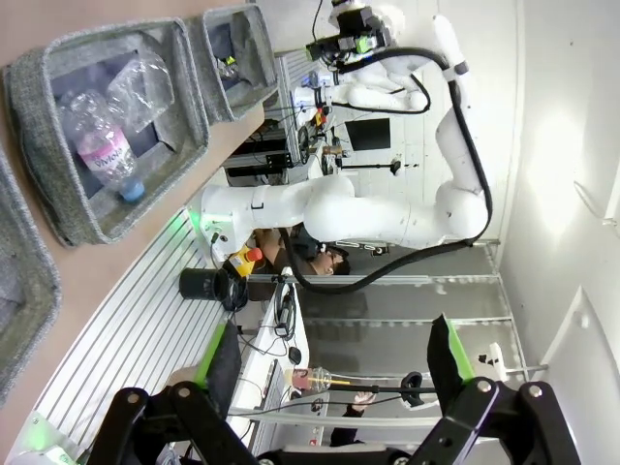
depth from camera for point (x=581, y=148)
It's about 185.8 centimeters away.
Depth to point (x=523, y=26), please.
Approximately 244.2 centimeters.
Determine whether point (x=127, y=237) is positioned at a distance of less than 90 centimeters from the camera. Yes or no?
Yes
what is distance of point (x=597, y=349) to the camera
About 161.4 centimeters.
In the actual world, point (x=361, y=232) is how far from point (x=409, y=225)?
I get 10.7 centimeters.
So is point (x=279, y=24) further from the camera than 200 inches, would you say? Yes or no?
No
